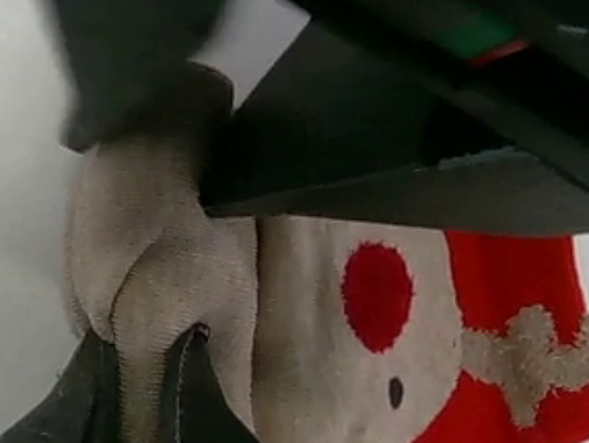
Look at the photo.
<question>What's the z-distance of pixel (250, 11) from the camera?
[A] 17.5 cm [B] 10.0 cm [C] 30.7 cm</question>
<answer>A</answer>
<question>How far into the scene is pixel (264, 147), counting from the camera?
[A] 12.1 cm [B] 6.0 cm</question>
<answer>A</answer>
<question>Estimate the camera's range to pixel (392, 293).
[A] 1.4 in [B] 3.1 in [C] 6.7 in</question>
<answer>C</answer>
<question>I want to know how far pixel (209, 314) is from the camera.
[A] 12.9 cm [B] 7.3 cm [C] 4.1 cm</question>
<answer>A</answer>
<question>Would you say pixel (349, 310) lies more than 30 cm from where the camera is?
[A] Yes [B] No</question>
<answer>B</answer>
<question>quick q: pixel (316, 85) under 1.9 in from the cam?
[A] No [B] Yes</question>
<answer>A</answer>
